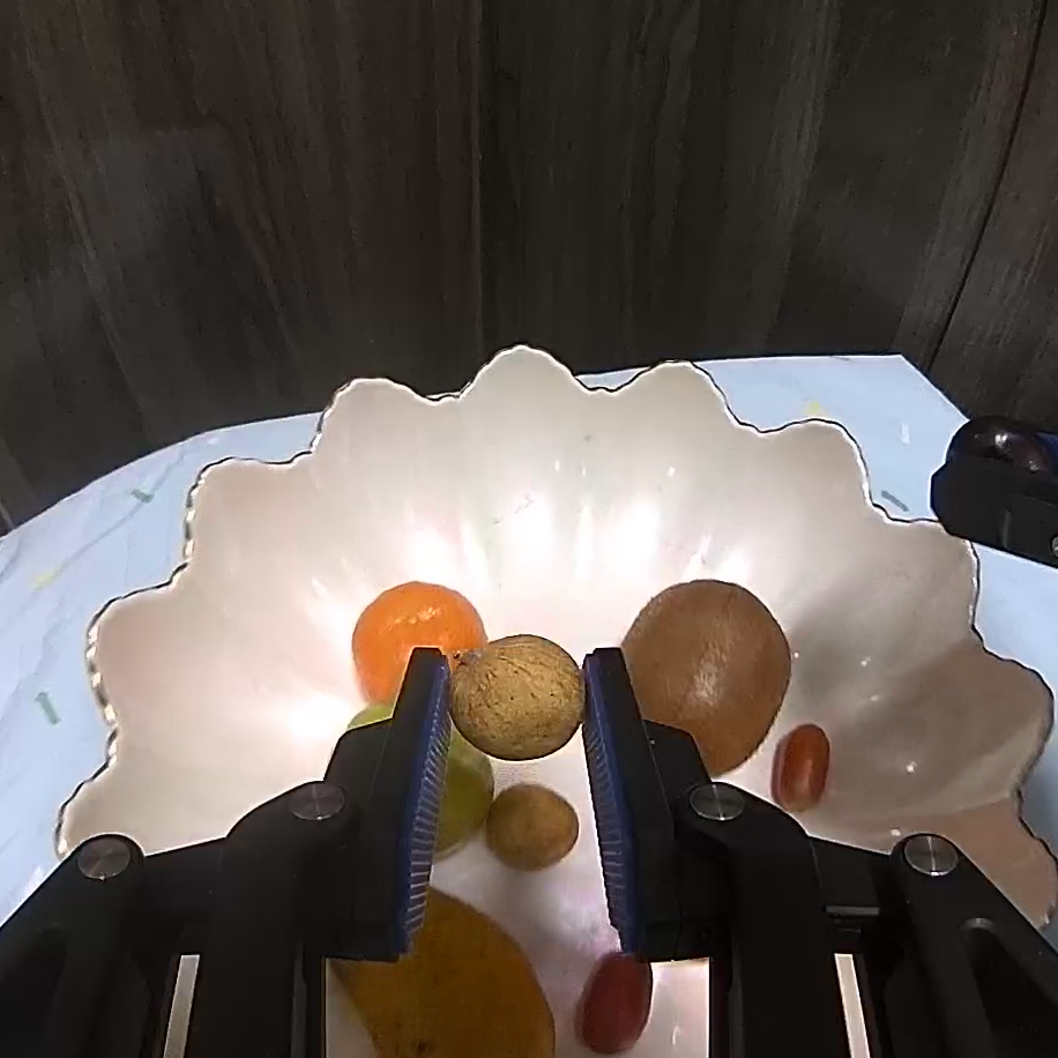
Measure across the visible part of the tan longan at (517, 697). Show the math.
True size ≈ 2.0 cm
Edge pixels: (517, 635), (517, 760)
Apparent size = 760 - 635 = 125 px
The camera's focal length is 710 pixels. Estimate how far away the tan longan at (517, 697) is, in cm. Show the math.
Depth = focal length * true size / apparent size = 710 * 2.0 / 125 = 11.4 cm
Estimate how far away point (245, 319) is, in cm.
44.0
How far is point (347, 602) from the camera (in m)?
0.241
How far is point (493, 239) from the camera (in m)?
0.593
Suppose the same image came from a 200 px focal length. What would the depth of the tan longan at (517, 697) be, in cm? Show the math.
Depth = focal length * true size / apparent size = 200 * 2.0 / 125 = 3.2 cm
